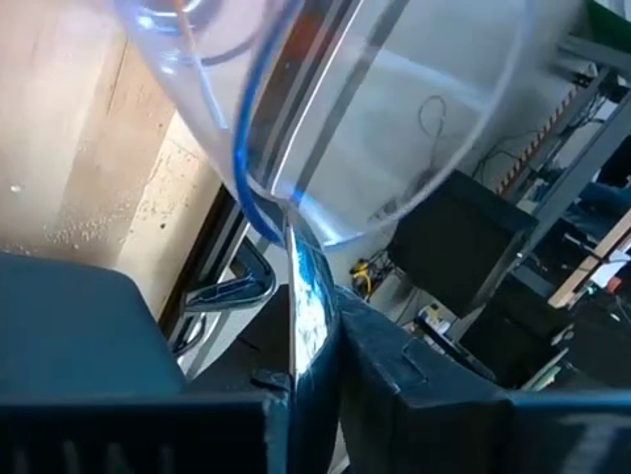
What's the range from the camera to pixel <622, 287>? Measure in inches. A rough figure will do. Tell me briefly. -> The range from the camera to pixel <622, 287> is 99in.
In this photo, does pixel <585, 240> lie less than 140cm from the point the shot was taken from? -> no
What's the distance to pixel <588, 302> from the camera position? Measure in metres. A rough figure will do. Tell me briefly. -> From where the picture was taken, pixel <588, 302> is about 2.65m away.
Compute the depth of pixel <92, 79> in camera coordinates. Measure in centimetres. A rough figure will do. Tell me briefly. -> Seen from the camera, pixel <92, 79> lies at a depth of 19cm.
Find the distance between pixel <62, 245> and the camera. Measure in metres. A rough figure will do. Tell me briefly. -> Pixel <62, 245> appears at a camera distance of 0.23m.
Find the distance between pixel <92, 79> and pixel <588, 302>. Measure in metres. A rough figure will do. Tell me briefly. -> Measured in 3D, the distance from pixel <92, 79> to pixel <588, 302> is 3.04m.
